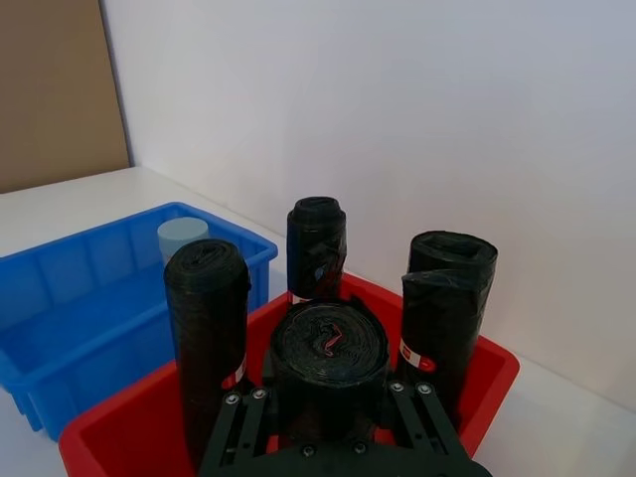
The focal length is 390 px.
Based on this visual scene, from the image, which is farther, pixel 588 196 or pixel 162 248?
pixel 162 248

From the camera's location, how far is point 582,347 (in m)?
0.340

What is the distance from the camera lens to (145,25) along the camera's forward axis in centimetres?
61.4

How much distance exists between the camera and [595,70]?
0.269 meters

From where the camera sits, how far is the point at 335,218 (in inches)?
10.37

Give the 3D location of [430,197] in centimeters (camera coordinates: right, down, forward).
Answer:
(11.4, -4.1, 38.9)

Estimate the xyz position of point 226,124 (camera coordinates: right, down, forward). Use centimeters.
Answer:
(-13.1, -16.6, 56.8)

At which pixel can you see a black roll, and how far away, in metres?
(328,348), 0.137 metres

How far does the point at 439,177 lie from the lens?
37.5cm

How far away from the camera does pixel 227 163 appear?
600 millimetres

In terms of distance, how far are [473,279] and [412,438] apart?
10.7cm

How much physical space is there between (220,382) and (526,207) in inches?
11.01

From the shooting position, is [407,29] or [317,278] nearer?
[317,278]

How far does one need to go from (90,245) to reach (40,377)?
0.194 m

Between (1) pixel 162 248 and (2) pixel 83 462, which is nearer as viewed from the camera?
(2) pixel 83 462

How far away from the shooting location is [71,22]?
64.9cm

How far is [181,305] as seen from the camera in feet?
0.623

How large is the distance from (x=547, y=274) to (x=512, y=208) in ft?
0.215
